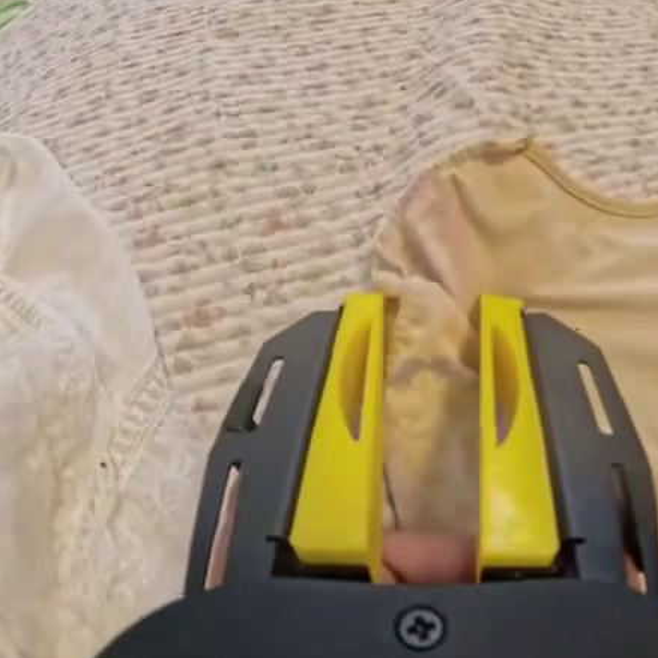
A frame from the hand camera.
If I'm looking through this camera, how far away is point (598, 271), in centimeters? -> Approximately 16.0 cm
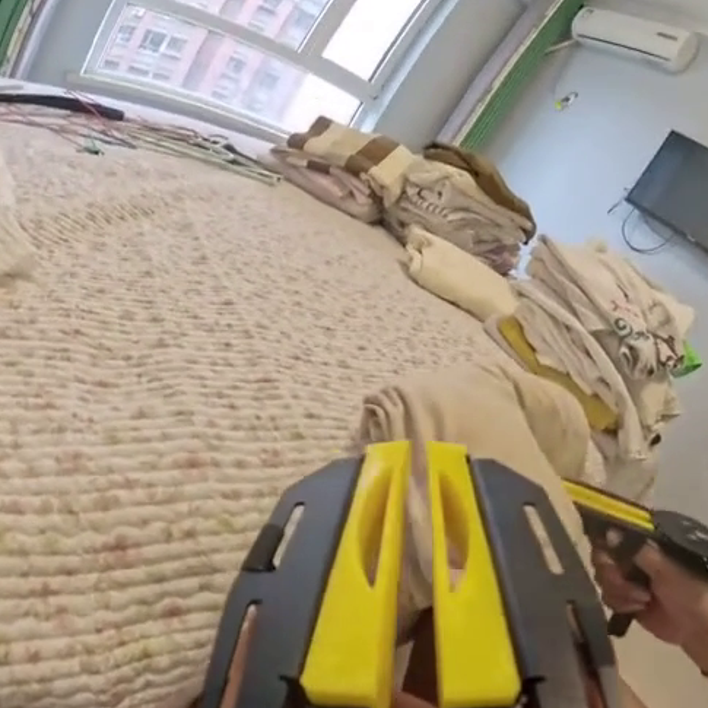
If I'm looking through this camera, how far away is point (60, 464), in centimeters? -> Approximately 17.5 cm
